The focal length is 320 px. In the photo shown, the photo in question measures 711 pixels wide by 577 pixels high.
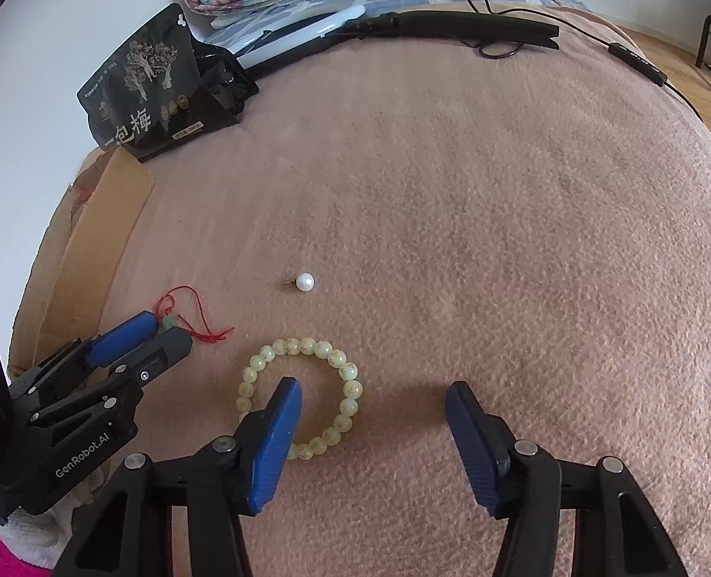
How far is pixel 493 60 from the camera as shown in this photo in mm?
199

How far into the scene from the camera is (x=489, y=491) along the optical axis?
6.2cm

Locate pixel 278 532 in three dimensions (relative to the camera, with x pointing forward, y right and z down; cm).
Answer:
(11.2, -3.7, 11.3)

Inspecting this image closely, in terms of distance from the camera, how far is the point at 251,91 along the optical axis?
0.922ft

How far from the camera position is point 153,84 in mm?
229

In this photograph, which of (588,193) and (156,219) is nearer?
(588,193)

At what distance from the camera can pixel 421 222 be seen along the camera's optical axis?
0.497 feet

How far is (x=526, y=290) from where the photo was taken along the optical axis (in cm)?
12.2

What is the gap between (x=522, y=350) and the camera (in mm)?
113

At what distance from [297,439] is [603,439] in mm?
132

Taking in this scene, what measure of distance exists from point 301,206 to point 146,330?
0.132 metres

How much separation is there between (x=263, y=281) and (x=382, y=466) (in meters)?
0.112

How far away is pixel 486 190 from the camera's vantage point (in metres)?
0.148

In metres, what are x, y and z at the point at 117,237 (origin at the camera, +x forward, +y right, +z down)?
(0.238, -0.228, -0.051)

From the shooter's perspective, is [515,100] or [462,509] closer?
[462,509]

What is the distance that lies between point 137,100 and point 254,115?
0.159 m

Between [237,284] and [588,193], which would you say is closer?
[588,193]

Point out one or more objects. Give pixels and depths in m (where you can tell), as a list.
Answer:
- pearl stud [305, 281]: 0.152 m
- bracelet [349, 378]
